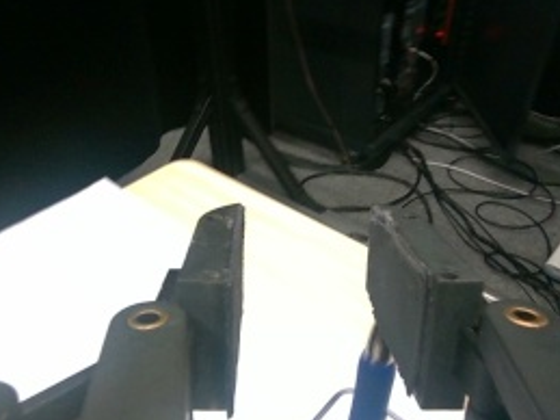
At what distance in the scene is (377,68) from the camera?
1.40 meters

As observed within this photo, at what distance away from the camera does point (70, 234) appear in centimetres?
38.7

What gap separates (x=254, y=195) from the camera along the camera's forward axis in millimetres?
454

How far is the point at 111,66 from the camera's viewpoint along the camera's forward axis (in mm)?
1232

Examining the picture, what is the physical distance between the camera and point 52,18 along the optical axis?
1055 millimetres

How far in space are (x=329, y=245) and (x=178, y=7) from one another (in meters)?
1.32

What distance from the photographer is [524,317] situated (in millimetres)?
73

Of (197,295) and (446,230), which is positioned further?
(446,230)

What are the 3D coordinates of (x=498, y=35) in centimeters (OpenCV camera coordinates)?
(67.7, -54.1, 148.4)

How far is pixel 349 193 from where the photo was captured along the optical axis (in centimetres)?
151.3

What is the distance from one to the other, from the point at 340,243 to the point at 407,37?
4.418 ft

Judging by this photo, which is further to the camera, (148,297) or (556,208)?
(556,208)

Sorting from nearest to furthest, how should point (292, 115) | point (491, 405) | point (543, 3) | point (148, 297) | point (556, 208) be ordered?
point (491, 405)
point (148, 297)
point (543, 3)
point (556, 208)
point (292, 115)

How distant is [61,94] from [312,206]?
765mm

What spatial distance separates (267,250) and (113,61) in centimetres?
103.5

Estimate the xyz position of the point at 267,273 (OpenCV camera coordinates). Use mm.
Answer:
(-11, 50, 370)

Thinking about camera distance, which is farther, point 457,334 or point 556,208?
point 556,208

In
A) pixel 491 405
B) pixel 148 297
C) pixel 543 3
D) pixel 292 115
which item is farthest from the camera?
pixel 292 115

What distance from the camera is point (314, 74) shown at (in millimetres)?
1542

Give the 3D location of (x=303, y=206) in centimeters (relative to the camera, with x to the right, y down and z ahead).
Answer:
(7.2, -1.0, 146.9)

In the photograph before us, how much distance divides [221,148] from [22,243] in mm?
1124

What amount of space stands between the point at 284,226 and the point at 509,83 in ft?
4.17

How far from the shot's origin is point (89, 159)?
1.25 m
